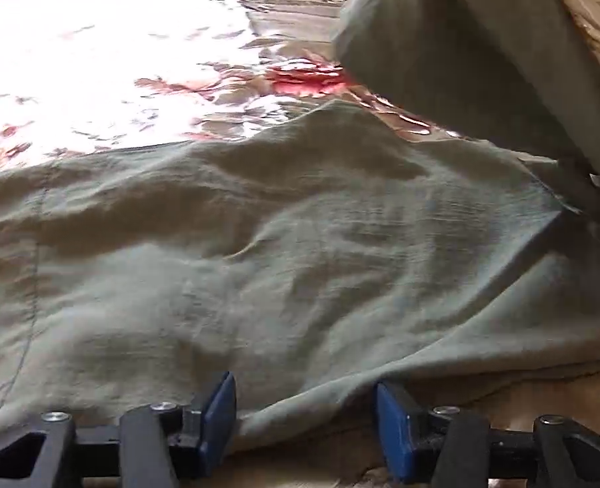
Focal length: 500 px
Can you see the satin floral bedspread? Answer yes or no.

yes

